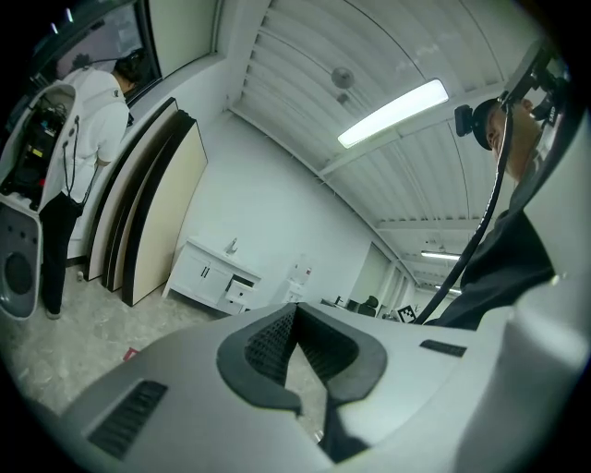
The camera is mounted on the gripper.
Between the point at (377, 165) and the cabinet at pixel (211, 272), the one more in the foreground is the cabinet at pixel (211, 272).
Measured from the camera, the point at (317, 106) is 4.7 ft away.
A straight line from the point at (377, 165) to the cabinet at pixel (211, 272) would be 9.0 ft long.
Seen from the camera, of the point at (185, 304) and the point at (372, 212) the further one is the point at (372, 212).
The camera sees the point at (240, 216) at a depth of 6.7 ft.
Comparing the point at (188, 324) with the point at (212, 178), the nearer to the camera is the point at (188, 324).
